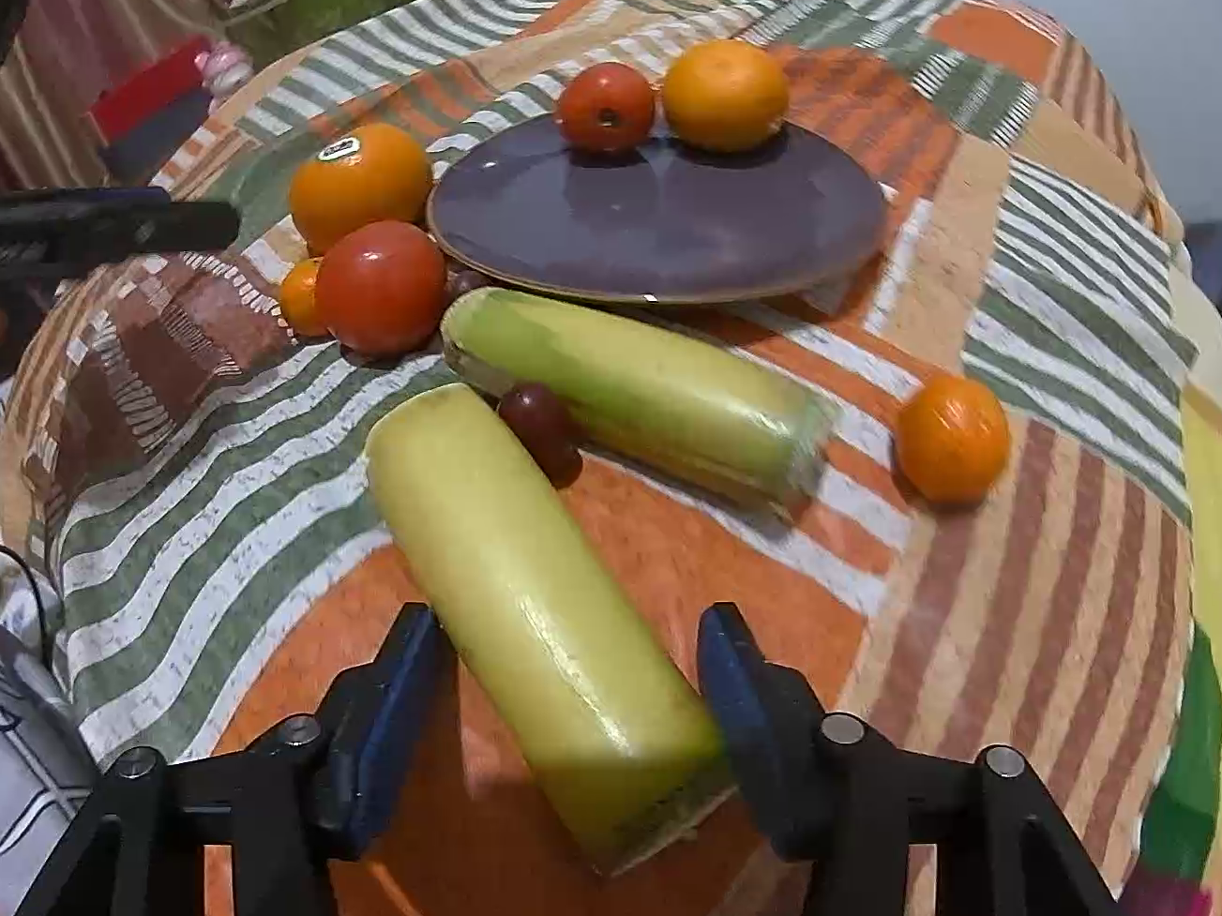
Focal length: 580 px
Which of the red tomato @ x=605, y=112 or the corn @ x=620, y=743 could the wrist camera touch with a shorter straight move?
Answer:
the corn
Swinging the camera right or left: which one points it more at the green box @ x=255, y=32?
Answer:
left
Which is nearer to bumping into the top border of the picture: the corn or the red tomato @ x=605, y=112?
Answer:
the red tomato
